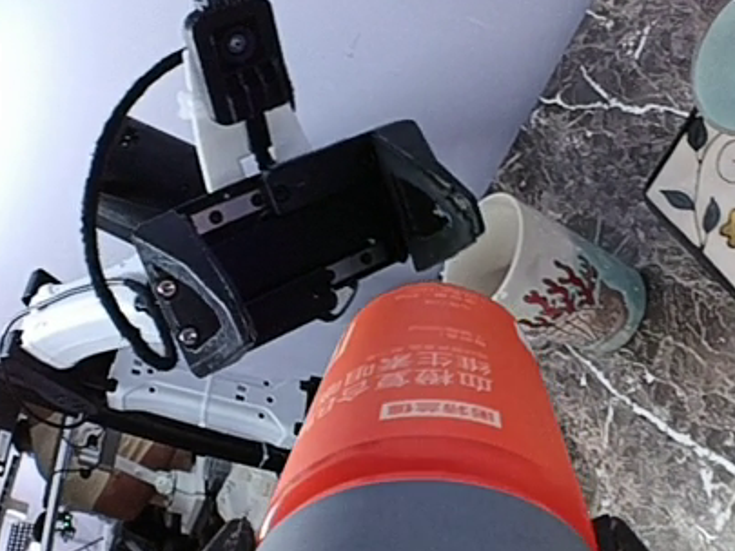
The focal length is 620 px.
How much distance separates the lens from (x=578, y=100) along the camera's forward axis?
612 millimetres

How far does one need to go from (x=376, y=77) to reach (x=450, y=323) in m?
0.62

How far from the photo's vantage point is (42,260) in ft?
2.36

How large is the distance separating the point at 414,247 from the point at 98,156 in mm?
165

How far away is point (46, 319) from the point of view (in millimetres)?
484

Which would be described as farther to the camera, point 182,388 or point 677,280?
point 182,388

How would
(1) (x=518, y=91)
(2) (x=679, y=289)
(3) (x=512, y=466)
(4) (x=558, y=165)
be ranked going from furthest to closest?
(1) (x=518, y=91) > (4) (x=558, y=165) > (2) (x=679, y=289) > (3) (x=512, y=466)

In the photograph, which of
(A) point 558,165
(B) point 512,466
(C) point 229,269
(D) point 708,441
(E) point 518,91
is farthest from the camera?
(E) point 518,91

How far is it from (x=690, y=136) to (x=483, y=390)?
0.42m

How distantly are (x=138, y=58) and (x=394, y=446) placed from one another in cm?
66.7

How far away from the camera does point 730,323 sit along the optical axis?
0.37 metres

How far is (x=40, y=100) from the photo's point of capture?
24.88 inches

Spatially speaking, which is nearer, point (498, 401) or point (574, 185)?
point (498, 401)

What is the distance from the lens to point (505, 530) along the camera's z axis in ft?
0.21

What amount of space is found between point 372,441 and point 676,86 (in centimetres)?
51.3

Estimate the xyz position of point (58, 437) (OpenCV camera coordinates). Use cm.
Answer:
(-52.7, 27.9, 95.1)

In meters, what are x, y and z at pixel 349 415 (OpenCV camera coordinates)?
(-0.003, 0.021, 0.093)

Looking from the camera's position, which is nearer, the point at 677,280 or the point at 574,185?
the point at 677,280

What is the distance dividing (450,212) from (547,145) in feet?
1.53

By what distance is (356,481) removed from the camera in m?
0.08

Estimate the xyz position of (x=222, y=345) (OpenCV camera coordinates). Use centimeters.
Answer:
(-5.0, 2.4, 21.2)

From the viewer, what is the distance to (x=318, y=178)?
0.26 meters

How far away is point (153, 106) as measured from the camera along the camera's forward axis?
2.172ft
